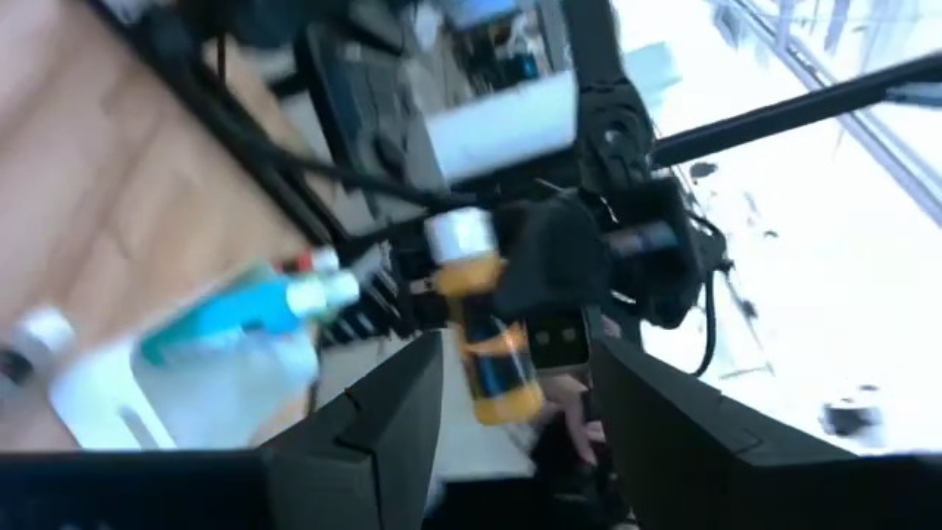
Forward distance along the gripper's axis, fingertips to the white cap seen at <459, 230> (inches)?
4.5
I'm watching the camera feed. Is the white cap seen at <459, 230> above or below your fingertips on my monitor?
above
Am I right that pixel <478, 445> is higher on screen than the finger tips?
no
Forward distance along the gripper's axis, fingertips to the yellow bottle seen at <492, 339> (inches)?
3.6
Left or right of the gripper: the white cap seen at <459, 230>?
left
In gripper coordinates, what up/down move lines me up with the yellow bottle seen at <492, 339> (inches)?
1.8 down
